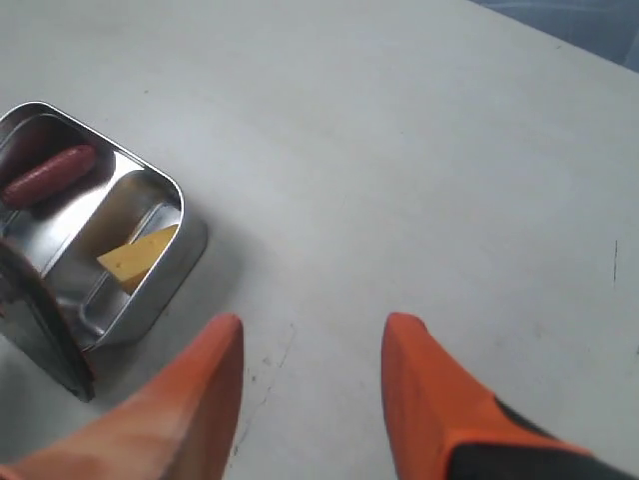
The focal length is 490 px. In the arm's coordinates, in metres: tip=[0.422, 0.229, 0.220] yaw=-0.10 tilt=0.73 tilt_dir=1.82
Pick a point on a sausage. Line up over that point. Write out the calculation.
Sausage: at (49, 175)
Where the gripper would land: (413, 376)
Gap right in the picture: about -0.309 m
Gap up in the picture: about 0.169 m
Picture right, in the arm's axes = (cos(yaw), sin(yaw)) = (cos(-0.10), sin(-0.10)) = (0.995, -0.100)
Picture up, in the arm's axes = (-sin(yaw), cos(yaw)) = (0.100, 0.995)
Move = gap right * picture right + gap up * picture up = -0.309 * (0.995, -0.100) + 0.169 * (0.100, 0.995) = (-0.291, 0.199) m
Goal = tip + move = (0.422, 0.229) + (-0.291, 0.199) = (0.131, 0.428) m
Length of the move = sqrt((-0.291)^2 + 0.199^2) = 0.353 m
Already lined up (within 0.02 m)? 0.353 >= 0.02, so no
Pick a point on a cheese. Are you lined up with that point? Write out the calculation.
Cheese: at (139, 259)
Where the gripper would land: (413, 376)
Gap right in the picture: about -0.199 m
Gap up in the picture: about 0.083 m
Picture right, in the arm's axes = (cos(yaw), sin(yaw)) = (cos(-0.10), sin(-0.10)) = (0.995, -0.100)
Picture up, in the arm's axes = (-sin(yaw), cos(yaw)) = (0.100, 0.995)
Move = gap right * picture right + gap up * picture up = -0.199 * (0.995, -0.100) + 0.083 * (0.100, 0.995) = (-0.190, 0.102) m
Goal = tip + move = (0.422, 0.229) + (-0.190, 0.102) = (0.232, 0.331) m
Length of the move = sqrt((-0.190)^2 + 0.102^2) = 0.216 m
Lined up (within 0.02 m)? 0.216 >= 0.02, so no
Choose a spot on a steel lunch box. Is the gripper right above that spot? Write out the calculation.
Steel lunch box: at (185, 241)
Where the gripper would land: (413, 376)
Gap right in the picture: about -0.168 m
Gap up in the picture: about 0.098 m
Picture right, in the arm's axes = (cos(yaw), sin(yaw)) = (cos(-0.10), sin(-0.10)) = (0.995, -0.100)
Picture up, in the arm's axes = (-sin(yaw), cos(yaw)) = (0.100, 0.995)
Move = gap right * picture right + gap up * picture up = -0.168 * (0.995, -0.100) + 0.098 * (0.100, 0.995) = (-0.157, 0.114) m
Goal = tip + move = (0.422, 0.229) + (-0.157, 0.114) = (0.265, 0.343) m
Length of the move = sqrt((-0.157)^2 + 0.114^2) = 0.194 m
Lined up (within 0.02 m)? 0.194 >= 0.02, so no
